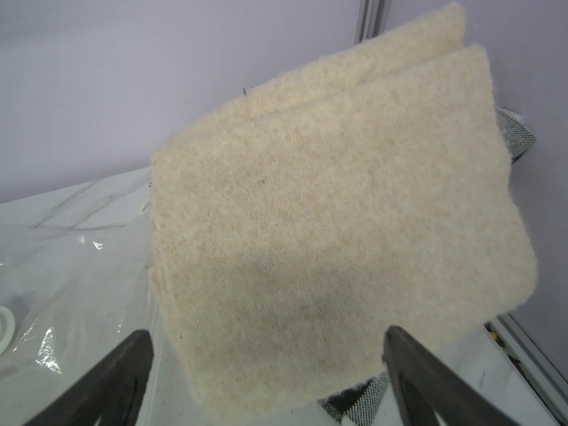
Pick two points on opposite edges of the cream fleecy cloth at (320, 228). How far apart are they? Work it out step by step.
True span ~ 28.8 cm
Opposite edges: (158, 296), (507, 151)
Span in pixels = sqrt((507 - 158)**2 + (296 - 151)**2) = 378 px
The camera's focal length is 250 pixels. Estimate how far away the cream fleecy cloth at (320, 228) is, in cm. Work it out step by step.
Distance = focal length * true span / span in pixels = 250 * 28.8 / 378 = 19.0 cm
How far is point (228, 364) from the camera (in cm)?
16.9
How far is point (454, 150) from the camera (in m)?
0.19
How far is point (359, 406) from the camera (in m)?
0.21
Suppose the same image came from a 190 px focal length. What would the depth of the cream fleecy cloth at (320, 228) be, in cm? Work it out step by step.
Distance = focal length * true span / span in pixels = 190 * 28.8 / 378 = 14.5 cm
